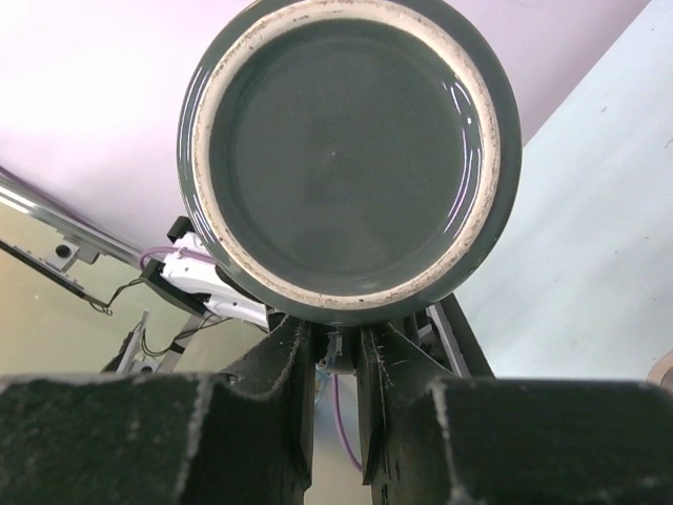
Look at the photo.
Find the depth of pixel (551, 462). [mm] Reply in plain English.
Estimated at 30 millimetres.

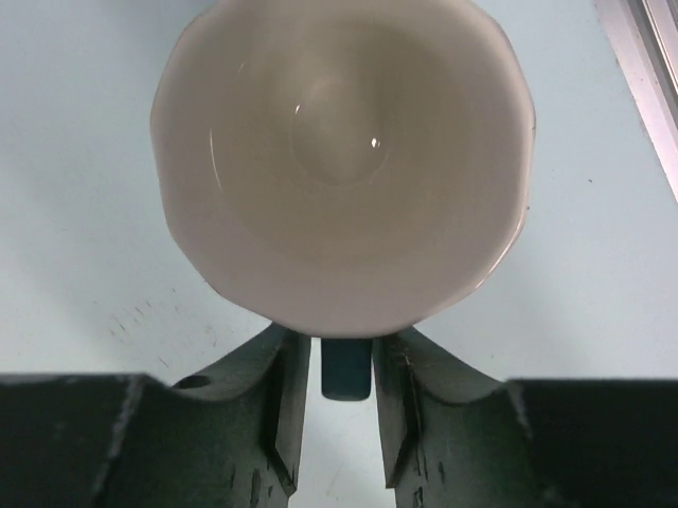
Find the depth of pixel (481, 139). [mm] Reply in plain English.
Estimated at 93 millimetres.

